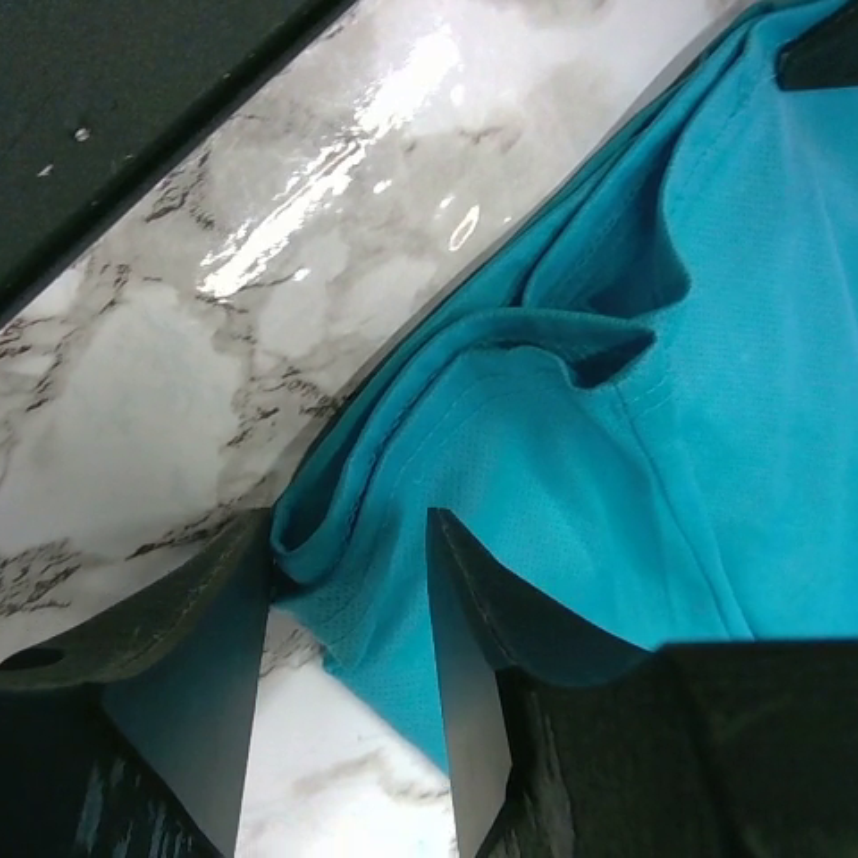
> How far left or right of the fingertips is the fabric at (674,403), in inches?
3.3in to the right
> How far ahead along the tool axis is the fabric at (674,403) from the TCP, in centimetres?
~4.3cm
